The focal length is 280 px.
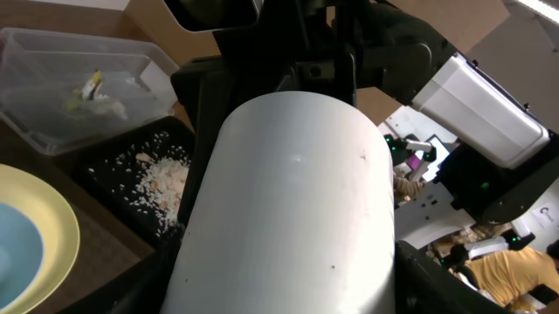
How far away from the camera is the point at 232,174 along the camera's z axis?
0.083 meters

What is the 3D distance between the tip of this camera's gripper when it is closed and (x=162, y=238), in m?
0.401

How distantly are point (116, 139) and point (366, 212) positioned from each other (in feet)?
1.704

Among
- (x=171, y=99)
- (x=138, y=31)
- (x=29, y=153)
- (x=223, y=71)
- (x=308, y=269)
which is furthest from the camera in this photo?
(x=138, y=31)

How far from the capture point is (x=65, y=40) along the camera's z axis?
1.394ft

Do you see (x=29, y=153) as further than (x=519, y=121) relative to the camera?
Yes

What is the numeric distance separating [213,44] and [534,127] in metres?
0.811

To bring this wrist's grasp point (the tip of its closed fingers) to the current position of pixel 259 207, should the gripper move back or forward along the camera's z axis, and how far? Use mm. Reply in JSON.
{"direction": "back", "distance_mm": 21}

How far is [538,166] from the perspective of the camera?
11.93 inches

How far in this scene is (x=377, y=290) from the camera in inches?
2.84

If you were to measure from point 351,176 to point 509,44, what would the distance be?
3.924 meters

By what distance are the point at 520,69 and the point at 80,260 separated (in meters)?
3.998

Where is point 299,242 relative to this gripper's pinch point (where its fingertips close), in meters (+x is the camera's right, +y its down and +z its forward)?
(0.005, -0.013, -0.027)

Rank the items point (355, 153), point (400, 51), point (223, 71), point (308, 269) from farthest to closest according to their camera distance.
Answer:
point (400, 51), point (223, 71), point (355, 153), point (308, 269)

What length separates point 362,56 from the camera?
8.08 inches

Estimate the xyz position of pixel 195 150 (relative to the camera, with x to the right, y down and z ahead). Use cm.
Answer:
(-3.7, -0.3, 12.0)

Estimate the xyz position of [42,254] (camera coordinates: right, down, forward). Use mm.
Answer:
(-241, 98, 283)

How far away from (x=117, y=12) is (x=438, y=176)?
92.9cm

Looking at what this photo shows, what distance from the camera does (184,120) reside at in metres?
0.713

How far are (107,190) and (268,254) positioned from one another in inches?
15.80

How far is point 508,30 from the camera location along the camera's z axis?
2930mm

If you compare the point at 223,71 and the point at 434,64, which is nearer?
the point at 223,71

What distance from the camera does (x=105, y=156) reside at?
1.505ft

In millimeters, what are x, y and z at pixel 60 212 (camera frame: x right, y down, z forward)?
(-269, 67, 341)

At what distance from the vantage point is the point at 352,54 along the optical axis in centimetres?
14.1

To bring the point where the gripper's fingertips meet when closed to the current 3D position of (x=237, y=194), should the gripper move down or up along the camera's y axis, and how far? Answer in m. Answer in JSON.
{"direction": "up", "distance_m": 0.023}

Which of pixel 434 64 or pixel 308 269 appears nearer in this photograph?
pixel 308 269
